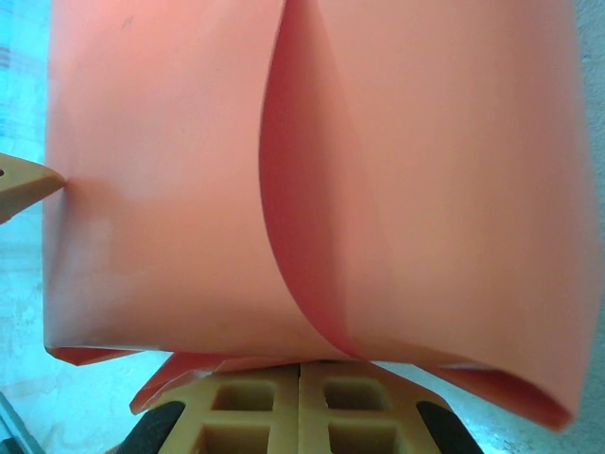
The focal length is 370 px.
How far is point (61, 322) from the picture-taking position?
0.349 feet

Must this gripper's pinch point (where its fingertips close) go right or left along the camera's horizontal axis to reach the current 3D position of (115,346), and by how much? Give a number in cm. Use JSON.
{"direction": "left", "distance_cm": 4.6}

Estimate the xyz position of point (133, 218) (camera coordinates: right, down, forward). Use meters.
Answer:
(-0.038, -0.001, 0.085)

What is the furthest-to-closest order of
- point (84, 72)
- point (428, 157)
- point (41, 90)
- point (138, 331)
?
point (41, 90)
point (84, 72)
point (138, 331)
point (428, 157)

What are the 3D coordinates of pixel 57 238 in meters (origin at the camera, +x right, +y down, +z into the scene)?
(-0.075, 0.004, 0.114)

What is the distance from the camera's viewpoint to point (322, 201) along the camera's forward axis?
6.3 centimetres

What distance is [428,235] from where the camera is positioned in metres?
0.060

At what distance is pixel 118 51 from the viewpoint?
0.095 m

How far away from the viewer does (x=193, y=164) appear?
73 mm

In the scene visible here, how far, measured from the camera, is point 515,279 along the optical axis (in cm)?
6.2

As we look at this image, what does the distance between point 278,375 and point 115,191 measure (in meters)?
0.059

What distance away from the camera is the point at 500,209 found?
62 mm

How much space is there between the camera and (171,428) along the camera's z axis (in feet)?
0.187

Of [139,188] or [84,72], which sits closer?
[139,188]

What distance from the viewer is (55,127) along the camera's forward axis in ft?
0.388

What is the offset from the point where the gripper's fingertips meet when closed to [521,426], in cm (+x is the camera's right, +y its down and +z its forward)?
(5.6, 1.8, 0.1)

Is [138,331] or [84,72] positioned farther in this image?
[84,72]

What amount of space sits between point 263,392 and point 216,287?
23 mm

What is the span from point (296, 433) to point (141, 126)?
2.83 inches

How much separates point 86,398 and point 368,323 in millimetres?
304

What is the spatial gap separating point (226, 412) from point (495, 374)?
0.155 feet

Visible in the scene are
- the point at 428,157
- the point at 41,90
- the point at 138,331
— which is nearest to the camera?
the point at 428,157

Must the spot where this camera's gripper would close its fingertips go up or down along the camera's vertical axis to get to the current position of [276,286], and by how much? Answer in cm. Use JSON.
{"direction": "up", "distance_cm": 2.4}

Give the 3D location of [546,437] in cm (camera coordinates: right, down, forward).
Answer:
(6.1, 5.3, 9.1)

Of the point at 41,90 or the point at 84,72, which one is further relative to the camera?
the point at 41,90

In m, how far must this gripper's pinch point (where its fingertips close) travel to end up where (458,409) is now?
0.050
